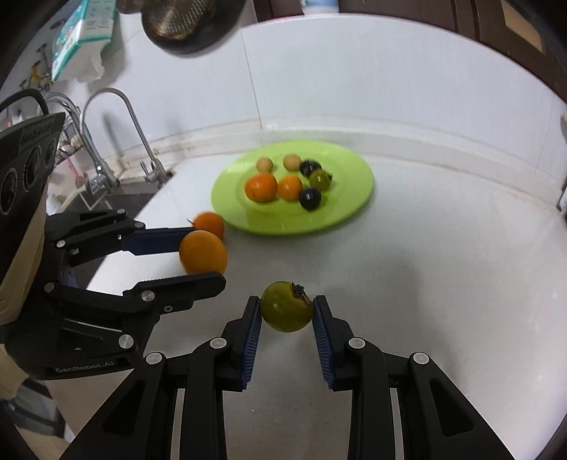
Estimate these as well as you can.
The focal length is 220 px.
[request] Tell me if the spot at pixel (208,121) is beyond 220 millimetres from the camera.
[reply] Yes
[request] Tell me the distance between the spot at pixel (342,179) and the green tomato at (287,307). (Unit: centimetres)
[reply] Roughly 21.9 centimetres
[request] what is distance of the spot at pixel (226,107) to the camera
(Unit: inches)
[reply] Roughly 13.5 inches
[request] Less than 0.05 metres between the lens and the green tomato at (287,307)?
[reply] No
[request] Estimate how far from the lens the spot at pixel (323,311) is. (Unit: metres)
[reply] Roughly 0.097 metres
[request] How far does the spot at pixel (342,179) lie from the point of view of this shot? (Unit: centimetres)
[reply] Roughly 27.4 centimetres
